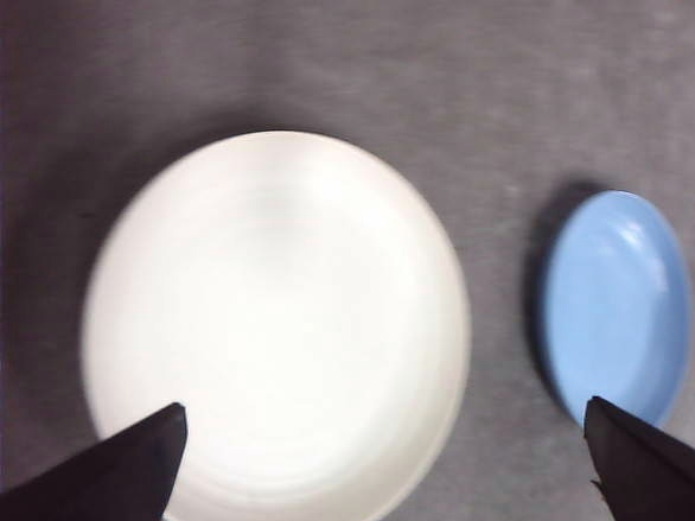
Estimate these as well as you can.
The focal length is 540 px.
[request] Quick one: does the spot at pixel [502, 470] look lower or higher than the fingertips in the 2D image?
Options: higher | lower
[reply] lower
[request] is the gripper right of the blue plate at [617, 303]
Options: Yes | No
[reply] No
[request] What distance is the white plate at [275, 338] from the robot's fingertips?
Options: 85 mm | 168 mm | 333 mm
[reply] 168 mm
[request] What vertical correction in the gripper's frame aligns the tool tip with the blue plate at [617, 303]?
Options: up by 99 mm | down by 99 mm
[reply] down by 99 mm
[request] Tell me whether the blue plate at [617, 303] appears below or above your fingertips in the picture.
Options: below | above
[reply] above
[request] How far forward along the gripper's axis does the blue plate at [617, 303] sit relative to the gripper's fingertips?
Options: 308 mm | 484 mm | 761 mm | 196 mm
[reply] 308 mm
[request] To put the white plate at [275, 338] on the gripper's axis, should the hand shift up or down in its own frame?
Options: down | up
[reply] down
